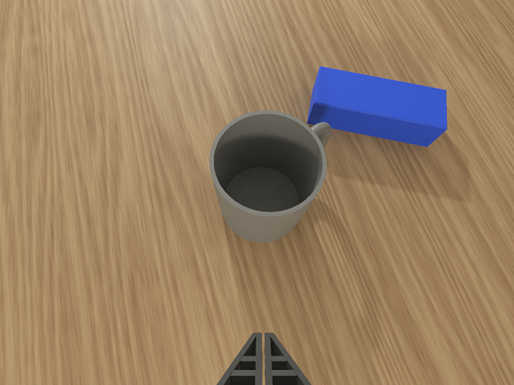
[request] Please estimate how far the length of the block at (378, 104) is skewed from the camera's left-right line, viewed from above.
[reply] 11 deg
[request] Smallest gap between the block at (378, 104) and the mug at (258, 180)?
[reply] 0.039 m
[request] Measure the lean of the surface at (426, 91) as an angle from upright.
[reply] 90 deg
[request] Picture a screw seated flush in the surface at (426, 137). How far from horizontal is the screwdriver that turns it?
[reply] 0 deg
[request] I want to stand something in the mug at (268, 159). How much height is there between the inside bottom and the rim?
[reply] 0.083 m
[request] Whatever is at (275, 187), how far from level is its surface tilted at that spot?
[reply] 0 deg
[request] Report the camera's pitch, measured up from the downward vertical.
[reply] 21 deg
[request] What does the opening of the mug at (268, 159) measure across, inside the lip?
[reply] 0.070 m
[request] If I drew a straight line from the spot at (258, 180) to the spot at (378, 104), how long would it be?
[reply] 0.129 m
